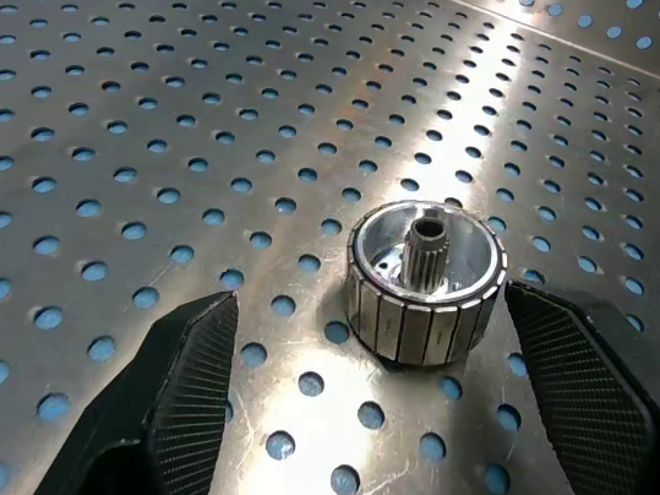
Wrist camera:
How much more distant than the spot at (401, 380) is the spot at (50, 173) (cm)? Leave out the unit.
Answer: 3.2
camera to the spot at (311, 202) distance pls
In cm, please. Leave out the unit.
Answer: 16.1
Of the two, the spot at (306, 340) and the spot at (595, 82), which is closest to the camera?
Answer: spot at (306, 340)
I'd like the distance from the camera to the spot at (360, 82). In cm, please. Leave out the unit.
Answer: 20.9
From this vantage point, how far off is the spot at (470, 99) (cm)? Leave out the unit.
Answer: 21.0
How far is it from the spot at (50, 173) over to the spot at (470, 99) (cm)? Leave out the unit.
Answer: 16.7
